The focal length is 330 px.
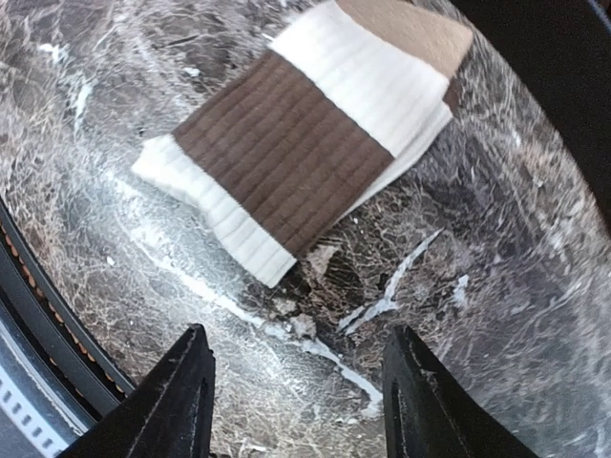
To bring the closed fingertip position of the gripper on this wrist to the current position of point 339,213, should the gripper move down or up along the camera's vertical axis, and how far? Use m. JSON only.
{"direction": "up", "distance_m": 0.037}

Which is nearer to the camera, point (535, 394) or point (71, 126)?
point (71, 126)

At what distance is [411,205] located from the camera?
0.154 m

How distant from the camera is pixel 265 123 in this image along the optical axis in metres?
0.138

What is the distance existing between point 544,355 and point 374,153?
179 millimetres

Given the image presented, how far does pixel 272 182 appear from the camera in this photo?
13.8cm

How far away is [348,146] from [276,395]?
13.0 cm

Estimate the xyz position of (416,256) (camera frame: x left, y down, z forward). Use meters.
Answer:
(-0.060, 0.013, 0.156)

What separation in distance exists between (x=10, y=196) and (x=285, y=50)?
179 millimetres

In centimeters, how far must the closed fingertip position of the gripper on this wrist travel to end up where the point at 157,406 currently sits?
4.1

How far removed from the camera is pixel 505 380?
164mm

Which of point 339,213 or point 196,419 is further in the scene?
point 339,213

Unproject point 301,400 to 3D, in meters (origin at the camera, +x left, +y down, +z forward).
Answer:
(-0.003, 0.091, 0.158)

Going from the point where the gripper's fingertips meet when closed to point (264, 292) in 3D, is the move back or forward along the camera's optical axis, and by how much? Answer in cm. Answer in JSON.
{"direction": "forward", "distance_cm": 7.3}

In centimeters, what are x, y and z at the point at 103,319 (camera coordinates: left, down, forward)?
(10.4, 4.8, 15.1)

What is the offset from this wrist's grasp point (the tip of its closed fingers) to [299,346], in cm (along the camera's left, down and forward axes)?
(0.0, 2.8, 7.6)

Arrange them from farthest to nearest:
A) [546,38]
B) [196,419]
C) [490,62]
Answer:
[490,62] > [546,38] > [196,419]

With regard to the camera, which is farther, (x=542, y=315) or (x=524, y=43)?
(x=542, y=315)

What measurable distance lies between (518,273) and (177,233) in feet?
0.619

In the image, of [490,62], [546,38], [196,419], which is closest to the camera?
[196,419]

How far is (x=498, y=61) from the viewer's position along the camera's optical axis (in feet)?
0.497

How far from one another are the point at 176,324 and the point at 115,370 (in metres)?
0.052

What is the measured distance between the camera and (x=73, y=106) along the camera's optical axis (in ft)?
0.470

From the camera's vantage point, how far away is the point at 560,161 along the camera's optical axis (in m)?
0.157

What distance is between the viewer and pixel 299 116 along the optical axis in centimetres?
14.0

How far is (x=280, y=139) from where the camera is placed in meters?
0.138
